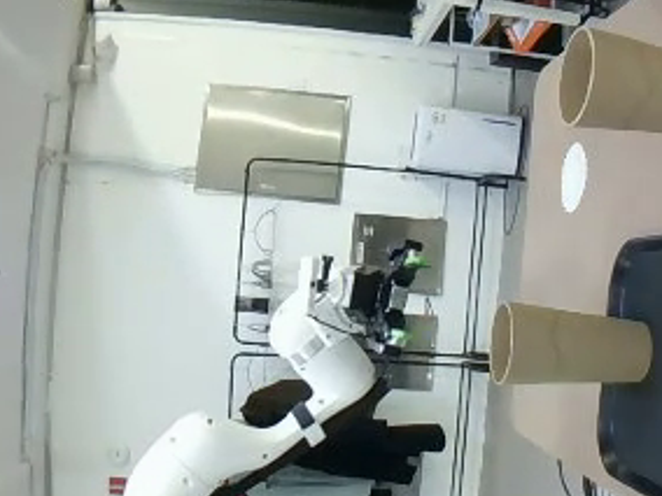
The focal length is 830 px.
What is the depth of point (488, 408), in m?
4.822
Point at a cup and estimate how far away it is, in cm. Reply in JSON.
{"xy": [621, 82], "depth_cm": 63.5}
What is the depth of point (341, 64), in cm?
459.1
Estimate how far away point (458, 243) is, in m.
4.747
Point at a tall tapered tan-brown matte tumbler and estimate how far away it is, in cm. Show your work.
Pixel: (541, 348)
Edge pixels: (571, 313), (571, 380)
Apparent size = 380 - 313 = 67 px
True size ~ 6.9 cm
Depth = focal length * true size / apparent size = 830 * 6.9 / 67 = 85.5 cm
